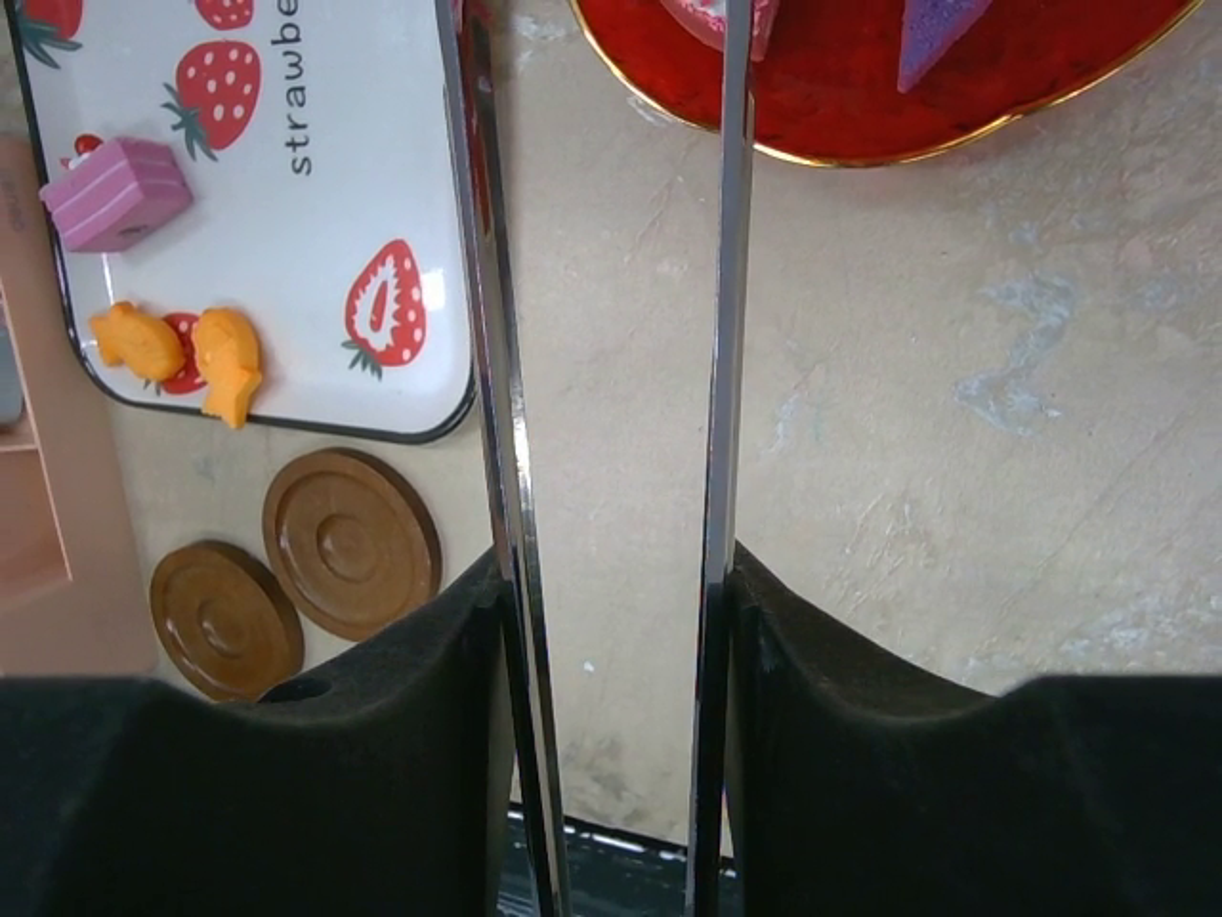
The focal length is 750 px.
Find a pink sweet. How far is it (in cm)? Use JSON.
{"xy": [125, 190], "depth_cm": 35.8}
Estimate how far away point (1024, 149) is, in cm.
25.9
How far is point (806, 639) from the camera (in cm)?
9.1
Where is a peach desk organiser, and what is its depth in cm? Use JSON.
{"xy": [73, 612], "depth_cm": 44.1}
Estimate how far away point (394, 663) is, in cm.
8.3
